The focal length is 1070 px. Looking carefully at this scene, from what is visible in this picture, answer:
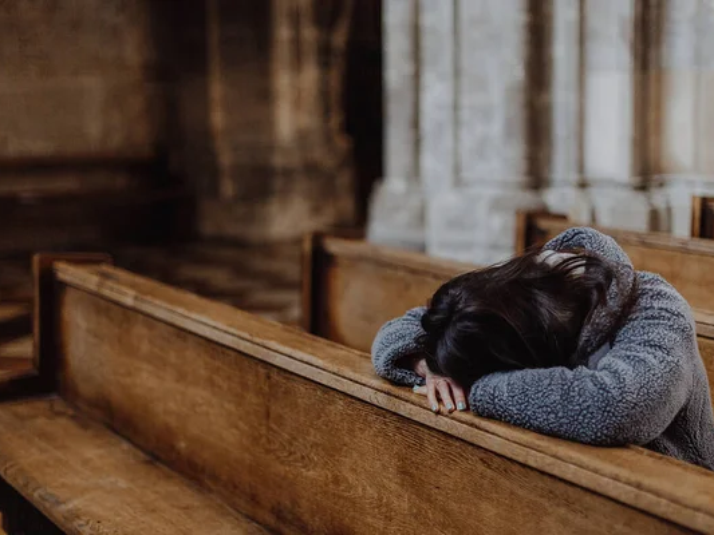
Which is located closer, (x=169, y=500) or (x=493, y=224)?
(x=169, y=500)

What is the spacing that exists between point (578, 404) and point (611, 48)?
12.3 feet

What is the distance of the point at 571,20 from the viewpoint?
188 inches

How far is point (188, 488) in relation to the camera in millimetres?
2239

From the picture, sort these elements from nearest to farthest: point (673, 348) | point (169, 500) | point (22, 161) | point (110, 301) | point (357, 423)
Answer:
point (673, 348) < point (357, 423) < point (169, 500) < point (110, 301) < point (22, 161)

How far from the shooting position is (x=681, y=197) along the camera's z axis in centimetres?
488

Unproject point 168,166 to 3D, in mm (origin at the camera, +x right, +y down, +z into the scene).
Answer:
(-1410, -755, 8000)

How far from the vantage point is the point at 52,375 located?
3.09 m

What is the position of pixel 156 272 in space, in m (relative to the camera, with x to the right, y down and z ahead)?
(-1.19, 0.03, 6.34)

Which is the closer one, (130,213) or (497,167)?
(497,167)

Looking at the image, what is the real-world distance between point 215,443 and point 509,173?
9.67ft

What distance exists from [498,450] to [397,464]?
0.28 m

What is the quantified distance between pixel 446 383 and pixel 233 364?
696 mm

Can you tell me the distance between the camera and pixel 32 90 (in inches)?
287

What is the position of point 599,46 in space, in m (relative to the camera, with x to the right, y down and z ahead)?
(1.09, -1.00, 4.81)

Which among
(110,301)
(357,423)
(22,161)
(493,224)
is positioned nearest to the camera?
(357,423)

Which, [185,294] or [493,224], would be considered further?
[493,224]

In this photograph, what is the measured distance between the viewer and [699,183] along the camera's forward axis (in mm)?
4890

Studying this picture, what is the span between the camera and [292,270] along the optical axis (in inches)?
254

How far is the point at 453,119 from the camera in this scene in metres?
4.99

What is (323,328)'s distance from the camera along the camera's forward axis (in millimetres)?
3619

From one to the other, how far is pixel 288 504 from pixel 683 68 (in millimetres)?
3569

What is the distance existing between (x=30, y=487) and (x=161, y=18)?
5977mm
